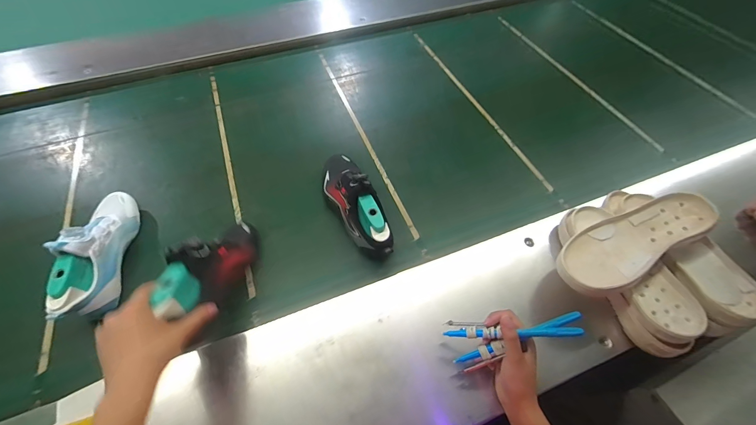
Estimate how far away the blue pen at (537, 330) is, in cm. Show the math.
Edge pixels: (443, 334), (581, 314)
Real span parallel to the image plane ~ 18.1 cm
Span in pixels = sqrt((581 - 443)**2 + (334 - 314)**2) = 139 px
Focal length ~ 320 px
Depth = focal length * real span / span in pixels = 320 * 18.1 / 139 = 41.7 cm
